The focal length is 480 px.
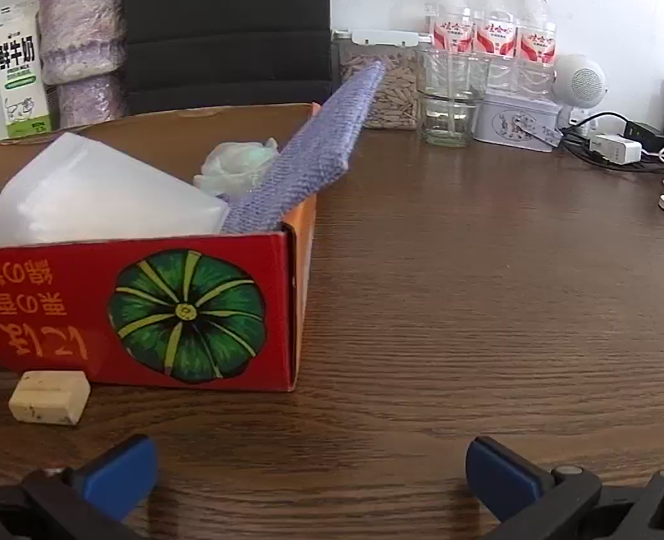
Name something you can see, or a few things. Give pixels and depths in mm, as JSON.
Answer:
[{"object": "milk carton", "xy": [22, 70], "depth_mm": 531}, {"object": "beige block", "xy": [50, 405], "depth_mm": 158}]

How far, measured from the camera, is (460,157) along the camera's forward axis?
48.6 centimetres

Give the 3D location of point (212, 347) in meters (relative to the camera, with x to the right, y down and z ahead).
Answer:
(-0.044, 0.028, 0.168)

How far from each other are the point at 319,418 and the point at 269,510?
45mm

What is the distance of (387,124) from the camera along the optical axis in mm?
574

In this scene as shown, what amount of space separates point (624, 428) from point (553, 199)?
0.887 ft

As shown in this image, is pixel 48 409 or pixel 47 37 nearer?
pixel 48 409

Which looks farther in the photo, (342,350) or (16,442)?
(342,350)

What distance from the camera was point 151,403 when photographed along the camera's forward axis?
17.7 centimetres

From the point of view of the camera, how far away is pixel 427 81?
525mm

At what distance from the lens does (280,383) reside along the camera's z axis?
180mm

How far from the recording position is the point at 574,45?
59.4 cm

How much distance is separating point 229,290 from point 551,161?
0.471 m

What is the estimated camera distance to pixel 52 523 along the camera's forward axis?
6.1 centimetres

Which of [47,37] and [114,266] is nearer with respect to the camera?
[114,266]

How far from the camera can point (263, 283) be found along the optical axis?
153 millimetres

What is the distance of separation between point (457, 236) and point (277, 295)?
0.627ft

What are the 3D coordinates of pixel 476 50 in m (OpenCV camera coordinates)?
(0.192, -0.298, 0.569)
